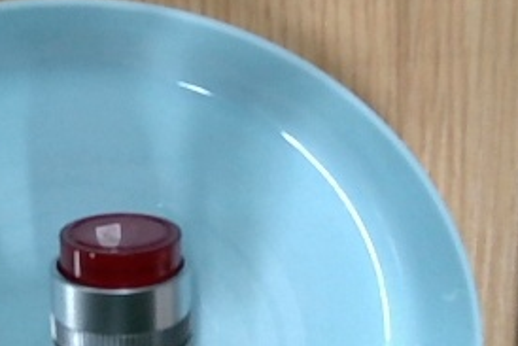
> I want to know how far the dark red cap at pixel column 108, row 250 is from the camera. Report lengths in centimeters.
12.9 centimeters or so.
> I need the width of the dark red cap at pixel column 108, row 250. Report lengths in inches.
Just about 0.9 inches.
